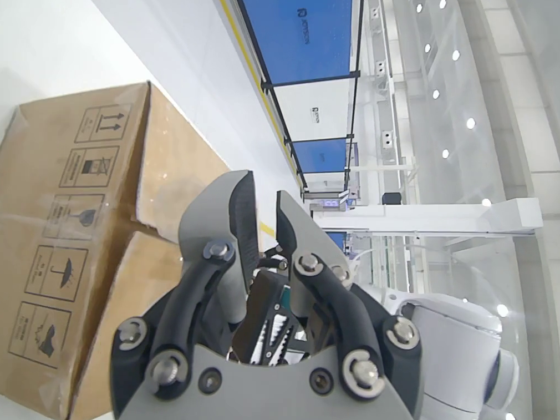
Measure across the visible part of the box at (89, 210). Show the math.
Physical size ≈ 23.0 cm
Opposite edges: (4, 395), (148, 83)
Size in the image = √((148 − 4)² + (395 − 83)²) = 344 px
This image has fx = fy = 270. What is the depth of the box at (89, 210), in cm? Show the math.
Depth = focal length × physical size / size in the image = 270 × 23.0 / 344 = 18.1 cm
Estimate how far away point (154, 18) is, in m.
1.340
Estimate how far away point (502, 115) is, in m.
4.842
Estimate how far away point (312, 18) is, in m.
2.292
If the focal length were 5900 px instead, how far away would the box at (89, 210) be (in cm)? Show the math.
Depth = focal length × physical size / size in the image = 5900 × 23.0 / 344 = 394.5 cm
